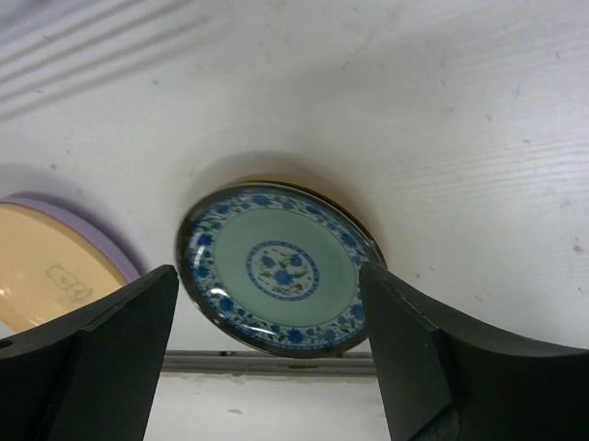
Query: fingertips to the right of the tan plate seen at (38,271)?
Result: Yes.
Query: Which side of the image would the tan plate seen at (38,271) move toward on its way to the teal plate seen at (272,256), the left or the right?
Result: Right.
